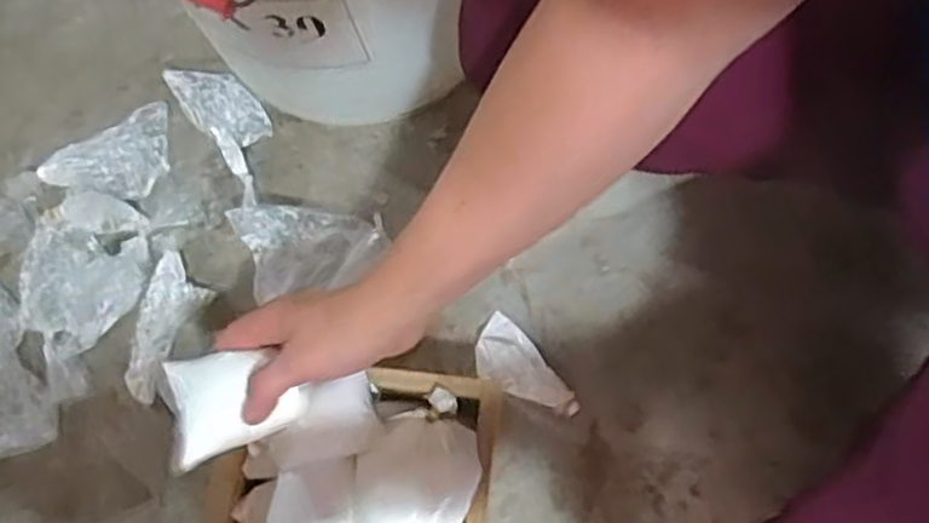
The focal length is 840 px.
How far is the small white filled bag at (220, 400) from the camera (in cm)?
50.1
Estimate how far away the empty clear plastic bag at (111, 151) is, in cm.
70.3
